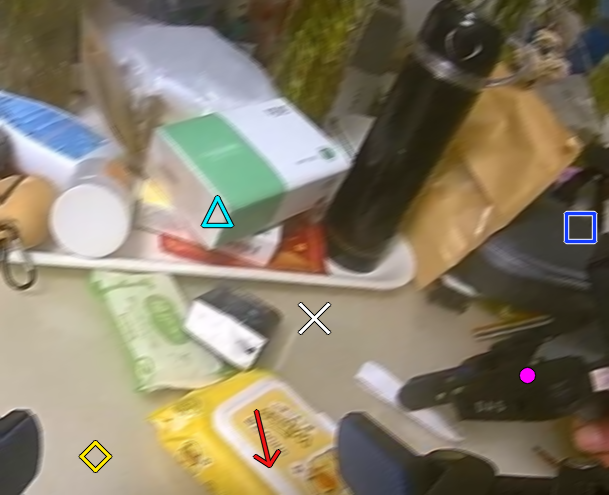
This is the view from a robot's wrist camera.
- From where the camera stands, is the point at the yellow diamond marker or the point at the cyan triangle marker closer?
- It looks like the point at the yellow diamond marker is nearer.
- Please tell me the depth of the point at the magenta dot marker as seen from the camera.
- About 32.3cm from the camera.
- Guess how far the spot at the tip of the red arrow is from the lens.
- Estimated at 30.5cm.
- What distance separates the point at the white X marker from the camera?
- About 46.9cm from the camera.
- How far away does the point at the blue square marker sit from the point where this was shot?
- It's 62.0cm away.
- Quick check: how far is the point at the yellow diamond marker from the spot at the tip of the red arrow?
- It comes to 9.7cm.
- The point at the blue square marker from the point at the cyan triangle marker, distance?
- 42.4cm
